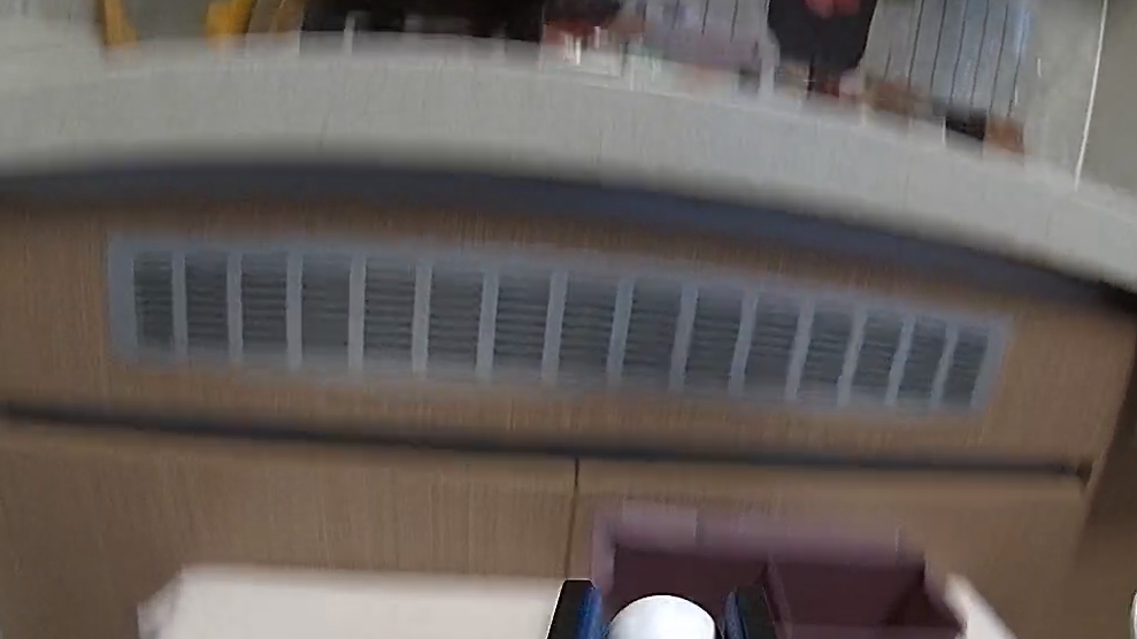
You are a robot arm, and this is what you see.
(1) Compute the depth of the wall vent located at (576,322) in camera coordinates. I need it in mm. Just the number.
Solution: 395
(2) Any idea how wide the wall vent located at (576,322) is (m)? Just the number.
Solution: 0.078
